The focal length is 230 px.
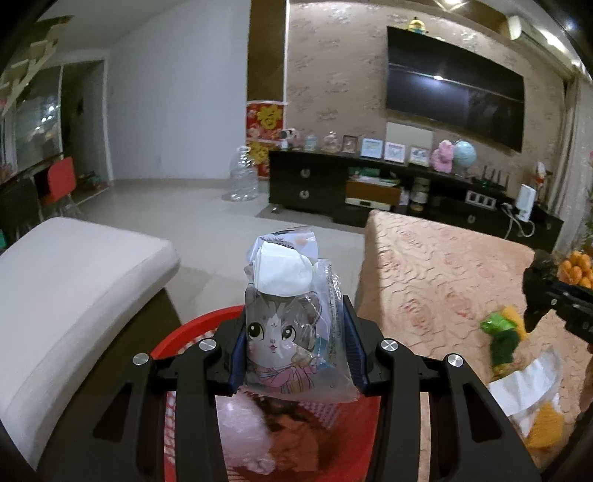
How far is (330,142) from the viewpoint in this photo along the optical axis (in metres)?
1.332

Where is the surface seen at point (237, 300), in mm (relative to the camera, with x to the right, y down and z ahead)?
(-234, 212, 876)

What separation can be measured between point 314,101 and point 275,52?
55.9 centimetres

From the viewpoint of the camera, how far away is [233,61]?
1.450 metres

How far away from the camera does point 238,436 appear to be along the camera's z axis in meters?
0.159

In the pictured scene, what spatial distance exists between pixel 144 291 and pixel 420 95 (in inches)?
70.76

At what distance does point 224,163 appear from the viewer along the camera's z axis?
1.981 m

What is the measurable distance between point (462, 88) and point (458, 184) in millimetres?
789

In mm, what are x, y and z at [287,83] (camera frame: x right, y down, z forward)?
(-70, -1291, 1478)

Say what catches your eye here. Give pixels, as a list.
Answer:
- clear cat-print wrapper bag (292, 333)
- red mesh basket (178, 345)
- white cushioned seat (66, 281)

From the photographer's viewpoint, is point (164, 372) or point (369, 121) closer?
point (164, 372)

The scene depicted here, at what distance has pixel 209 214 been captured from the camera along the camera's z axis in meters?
1.574

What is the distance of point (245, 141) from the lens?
5.875 feet

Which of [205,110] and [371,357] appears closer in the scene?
[371,357]

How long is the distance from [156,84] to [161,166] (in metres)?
0.991

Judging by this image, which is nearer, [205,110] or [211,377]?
[211,377]

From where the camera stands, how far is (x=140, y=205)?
5.745 ft

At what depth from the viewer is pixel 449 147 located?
106.2 centimetres
